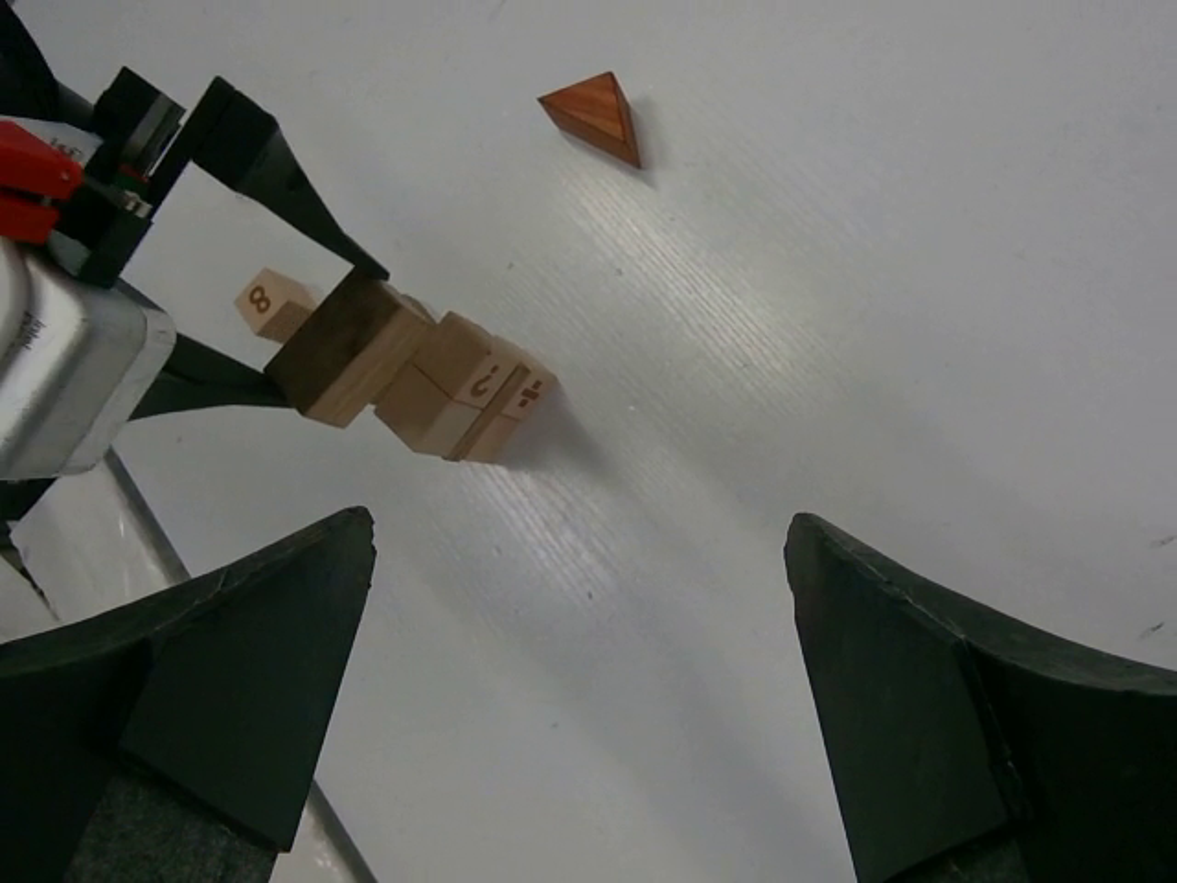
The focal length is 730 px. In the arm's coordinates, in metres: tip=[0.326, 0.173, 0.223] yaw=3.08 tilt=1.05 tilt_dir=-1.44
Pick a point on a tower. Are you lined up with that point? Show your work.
Tower: at (469, 390)
Going straight down, the gripper lands at: (735, 534)
Offset right in the picture ~ -0.107 m
Offset up in the picture ~ 0.064 m
Picture right, in the arm's axes = (cos(yaw), sin(yaw)) = (cos(3.08), sin(3.08)) = (-0.998, 0.062)
Picture up, in the arm's axes = (-sin(yaw), cos(yaw)) = (-0.062, -0.998)
Move = offset right * picture right + offset up * picture up = -0.107 * (-0.998, 0.062) + 0.064 * (-0.062, -0.998) = (0.103, -0.071) m
Goal = tip + move = (0.326, 0.173) + (0.103, -0.071) = (0.429, 0.102) m
Distance to move = sqrt(0.103**2 + (-0.071)**2) = 0.125 m
Lined up (within 0.02 m)? 0.125 >= 0.02, so no
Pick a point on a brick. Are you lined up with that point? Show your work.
Brick: at (352, 339)
Going straight down, the gripper lands at: (735, 534)
Offset right in the picture ~ -0.130 m
Offset up in the picture ~ 0.075 m
Picture right, in the arm's axes = (cos(yaw), sin(yaw)) = (cos(3.08), sin(3.08)) = (-0.998, 0.062)
Picture up, in the arm's axes = (-sin(yaw), cos(yaw)) = (-0.062, -0.998)
Move = offset right * picture right + offset up * picture up = -0.130 * (-0.998, 0.062) + 0.075 * (-0.062, -0.998) = (0.125, -0.083) m
Goal = tip + move = (0.326, 0.173) + (0.125, -0.083) = (0.451, 0.090) m
Distance to move = sqrt(0.125**2 + (-0.083)**2) = 0.150 m
Lined up (within 0.02 m)? 0.150 >= 0.02, so no
